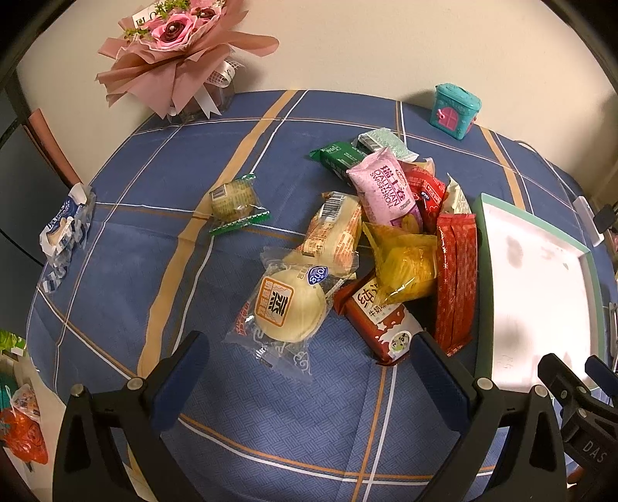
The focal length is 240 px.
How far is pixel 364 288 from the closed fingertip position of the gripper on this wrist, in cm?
7.4

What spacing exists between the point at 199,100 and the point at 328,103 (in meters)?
0.243

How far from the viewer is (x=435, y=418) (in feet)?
0.495

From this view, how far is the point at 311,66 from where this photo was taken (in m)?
0.366

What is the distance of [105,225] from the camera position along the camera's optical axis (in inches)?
10.94

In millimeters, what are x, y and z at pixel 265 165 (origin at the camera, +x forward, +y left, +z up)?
(295, 56, 132)

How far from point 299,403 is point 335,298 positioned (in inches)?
3.62

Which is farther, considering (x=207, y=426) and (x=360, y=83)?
(x=360, y=83)

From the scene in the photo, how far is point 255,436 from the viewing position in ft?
0.510

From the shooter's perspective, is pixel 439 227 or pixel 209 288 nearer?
pixel 439 227

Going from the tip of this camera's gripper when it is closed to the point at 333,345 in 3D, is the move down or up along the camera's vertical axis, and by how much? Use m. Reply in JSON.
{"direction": "down", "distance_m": 0.033}

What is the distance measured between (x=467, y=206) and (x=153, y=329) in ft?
1.192

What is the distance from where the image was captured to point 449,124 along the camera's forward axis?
312mm

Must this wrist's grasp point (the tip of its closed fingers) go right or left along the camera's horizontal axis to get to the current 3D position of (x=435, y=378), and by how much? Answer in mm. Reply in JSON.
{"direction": "right", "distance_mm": 52}

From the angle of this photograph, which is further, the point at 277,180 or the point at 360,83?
the point at 360,83

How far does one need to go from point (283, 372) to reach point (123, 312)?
19.9 centimetres

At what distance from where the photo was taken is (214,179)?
291mm

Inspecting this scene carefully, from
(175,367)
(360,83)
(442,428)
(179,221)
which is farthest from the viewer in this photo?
(360,83)

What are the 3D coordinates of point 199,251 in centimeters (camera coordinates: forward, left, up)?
(23.9, 11.8, 1.5)

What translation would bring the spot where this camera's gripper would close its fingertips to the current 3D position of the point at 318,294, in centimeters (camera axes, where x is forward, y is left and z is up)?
(3.4, -0.7, 1.4)

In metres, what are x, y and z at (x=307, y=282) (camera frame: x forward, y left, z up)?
(0.162, 0.000, -0.012)

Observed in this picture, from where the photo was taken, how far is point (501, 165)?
0.936 ft

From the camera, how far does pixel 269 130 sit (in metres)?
0.337

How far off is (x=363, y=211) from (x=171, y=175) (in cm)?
29.8

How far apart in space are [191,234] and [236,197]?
0.228ft

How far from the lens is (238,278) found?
0.223 meters

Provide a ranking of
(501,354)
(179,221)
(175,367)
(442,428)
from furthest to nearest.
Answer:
(179,221), (501,354), (442,428), (175,367)
